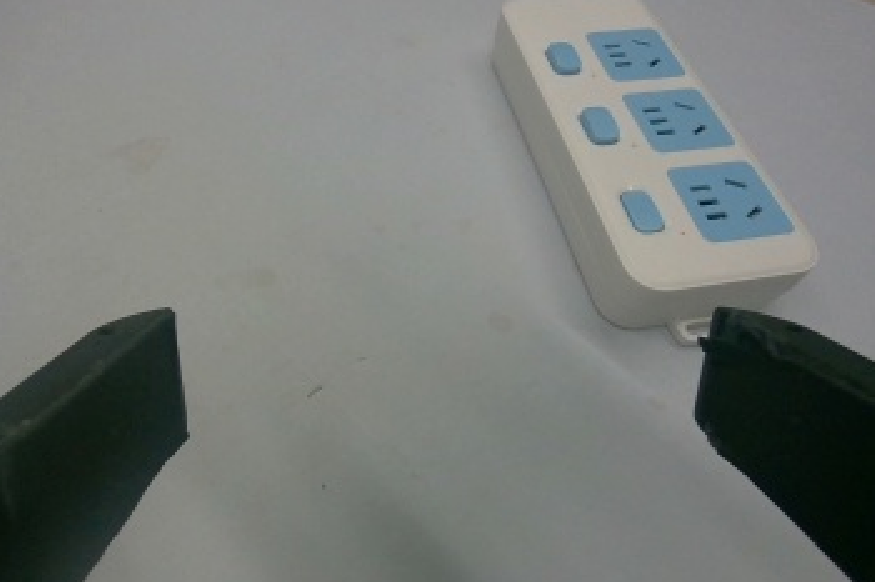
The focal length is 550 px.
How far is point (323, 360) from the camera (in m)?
0.188
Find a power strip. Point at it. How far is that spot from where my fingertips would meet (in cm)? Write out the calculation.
Where the fingertips would meet: pixel (434, 325), depth ≈ 11.2 cm
Power strip: pixel (691, 243), depth ≈ 18.3 cm
Forward = object depth - fingertip depth = 18.3 - 11.2 = 7.1 cm
Right of the fingertips ≈ 9.2 cm
Down from the fingertips ≈ -2.4 cm
Straight-line distance = √(forward² + right² + down²) = √(7.1² + 9.2² + (-2.4)²) = 11.9 cm
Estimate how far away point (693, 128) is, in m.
0.211
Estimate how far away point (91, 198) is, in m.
0.223
